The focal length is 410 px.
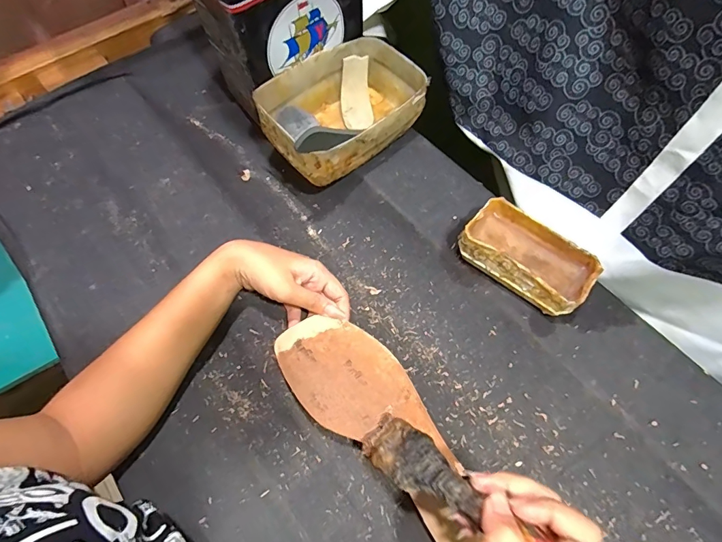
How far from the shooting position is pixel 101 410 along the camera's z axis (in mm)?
320

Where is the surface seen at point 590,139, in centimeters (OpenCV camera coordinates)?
(27.0, -15.4, 47.9)

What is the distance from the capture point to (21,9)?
0.710m

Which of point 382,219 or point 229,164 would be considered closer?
point 382,219

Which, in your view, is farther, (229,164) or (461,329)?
(229,164)

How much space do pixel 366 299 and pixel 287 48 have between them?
0.940 feet

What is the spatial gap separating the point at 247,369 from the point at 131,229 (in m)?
0.215

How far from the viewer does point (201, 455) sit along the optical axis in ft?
1.144

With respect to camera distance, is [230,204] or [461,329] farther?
[230,204]

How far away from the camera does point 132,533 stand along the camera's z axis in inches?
9.31

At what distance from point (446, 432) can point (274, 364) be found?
170mm

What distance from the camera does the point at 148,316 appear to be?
1.116ft

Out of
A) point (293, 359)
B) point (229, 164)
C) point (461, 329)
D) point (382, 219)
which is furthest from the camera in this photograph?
point (229, 164)

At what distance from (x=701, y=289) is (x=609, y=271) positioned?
0.097 m

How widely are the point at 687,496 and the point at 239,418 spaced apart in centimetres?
38.9

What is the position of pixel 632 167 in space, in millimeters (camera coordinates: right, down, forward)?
(304, -116, 456)

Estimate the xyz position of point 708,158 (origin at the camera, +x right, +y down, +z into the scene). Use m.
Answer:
(0.331, -0.107, 0.387)

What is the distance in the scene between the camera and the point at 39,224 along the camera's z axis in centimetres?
45.2

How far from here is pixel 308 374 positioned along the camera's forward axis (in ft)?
1.149

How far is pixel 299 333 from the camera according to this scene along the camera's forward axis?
1.212ft

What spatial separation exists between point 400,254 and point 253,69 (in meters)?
0.257

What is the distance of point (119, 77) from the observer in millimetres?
549

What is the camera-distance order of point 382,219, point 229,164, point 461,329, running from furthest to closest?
point 229,164
point 382,219
point 461,329
